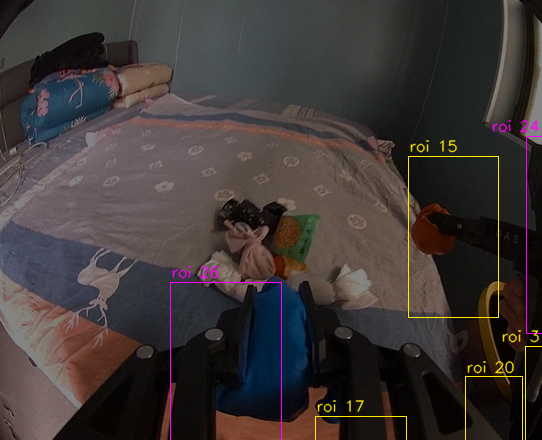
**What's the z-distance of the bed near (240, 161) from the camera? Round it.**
61 centimeters

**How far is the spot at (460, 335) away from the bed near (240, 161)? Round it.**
65 centimeters

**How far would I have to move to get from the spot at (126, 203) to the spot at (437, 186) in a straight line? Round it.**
136 centimeters

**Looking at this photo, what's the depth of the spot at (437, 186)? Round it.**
100 centimeters

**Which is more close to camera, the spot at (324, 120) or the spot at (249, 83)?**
The spot at (324, 120)

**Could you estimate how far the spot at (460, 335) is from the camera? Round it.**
26 centimeters

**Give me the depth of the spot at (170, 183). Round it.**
50 centimeters

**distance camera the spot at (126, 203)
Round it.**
42 centimeters

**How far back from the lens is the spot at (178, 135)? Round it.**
70 centimeters

